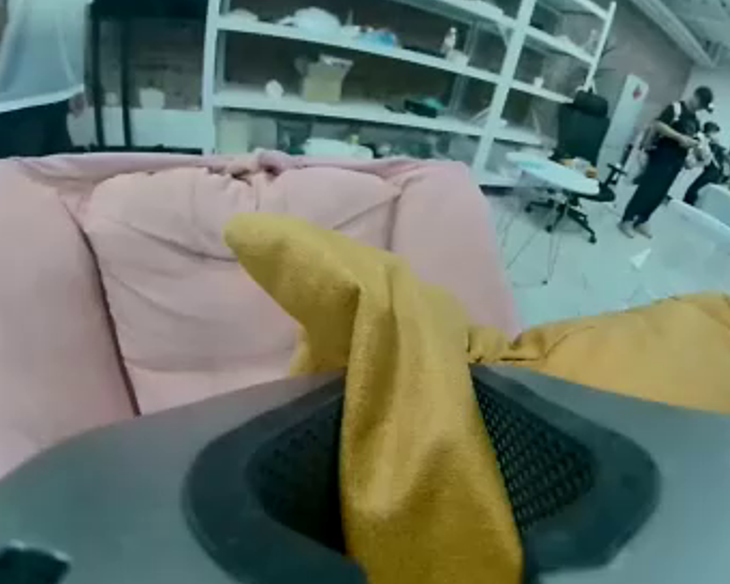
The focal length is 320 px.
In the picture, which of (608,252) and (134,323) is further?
(608,252)

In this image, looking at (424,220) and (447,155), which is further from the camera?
(447,155)

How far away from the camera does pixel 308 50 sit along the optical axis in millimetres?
1869

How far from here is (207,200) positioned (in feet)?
1.089

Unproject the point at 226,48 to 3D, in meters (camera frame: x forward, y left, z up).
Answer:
(1.736, 1.006, 1.567)

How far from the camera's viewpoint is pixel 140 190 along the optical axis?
309 mm

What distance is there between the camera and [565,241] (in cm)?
220.0

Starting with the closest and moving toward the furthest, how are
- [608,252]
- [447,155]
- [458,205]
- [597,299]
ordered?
[458,205], [597,299], [608,252], [447,155]

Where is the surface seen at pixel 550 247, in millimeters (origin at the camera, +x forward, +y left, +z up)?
(2077, -1320, 269)

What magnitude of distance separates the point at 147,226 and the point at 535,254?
2169 mm

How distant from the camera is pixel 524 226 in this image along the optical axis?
7.425 ft

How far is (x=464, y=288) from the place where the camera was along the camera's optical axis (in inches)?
16.16

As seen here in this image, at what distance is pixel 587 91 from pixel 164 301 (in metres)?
3.206

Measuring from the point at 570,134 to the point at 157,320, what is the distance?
285.1cm

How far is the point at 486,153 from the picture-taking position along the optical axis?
2.221 m

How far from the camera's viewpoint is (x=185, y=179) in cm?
32.7

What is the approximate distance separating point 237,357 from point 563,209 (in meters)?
2.683

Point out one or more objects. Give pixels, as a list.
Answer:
- cushion (666,346)
